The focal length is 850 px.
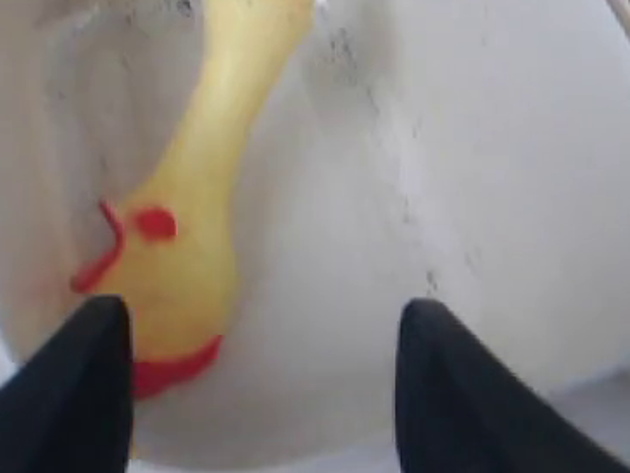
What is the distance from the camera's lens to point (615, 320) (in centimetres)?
23.5

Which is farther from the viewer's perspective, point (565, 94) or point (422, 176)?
point (422, 176)

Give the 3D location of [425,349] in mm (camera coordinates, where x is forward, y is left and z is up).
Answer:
(104, -13, -13)

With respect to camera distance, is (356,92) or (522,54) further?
(356,92)

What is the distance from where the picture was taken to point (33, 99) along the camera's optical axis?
1.144 ft

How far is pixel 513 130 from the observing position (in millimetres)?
291

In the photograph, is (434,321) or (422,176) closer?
(434,321)

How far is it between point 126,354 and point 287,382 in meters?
0.223

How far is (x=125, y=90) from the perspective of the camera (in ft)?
1.196

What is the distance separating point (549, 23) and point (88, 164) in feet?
0.630

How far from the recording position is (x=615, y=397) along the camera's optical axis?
1.153ft

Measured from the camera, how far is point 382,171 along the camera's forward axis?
369 mm

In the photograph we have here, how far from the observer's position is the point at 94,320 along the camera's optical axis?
0.350 ft

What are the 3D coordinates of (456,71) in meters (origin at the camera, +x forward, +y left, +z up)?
(0.317, -0.053, 0.061)

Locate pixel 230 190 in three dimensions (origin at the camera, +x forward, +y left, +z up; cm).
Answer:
(32.0, 3.2, 1.7)

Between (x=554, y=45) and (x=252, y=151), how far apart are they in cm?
14.6

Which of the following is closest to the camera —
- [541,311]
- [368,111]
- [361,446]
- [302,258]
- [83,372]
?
[83,372]

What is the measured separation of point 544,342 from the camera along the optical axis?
28.2 centimetres

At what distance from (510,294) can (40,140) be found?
194mm

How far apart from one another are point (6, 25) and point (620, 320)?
23.8 cm

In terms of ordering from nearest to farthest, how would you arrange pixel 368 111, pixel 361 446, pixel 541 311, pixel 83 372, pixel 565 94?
pixel 83 372 → pixel 565 94 → pixel 541 311 → pixel 361 446 → pixel 368 111

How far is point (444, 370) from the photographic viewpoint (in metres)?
0.099
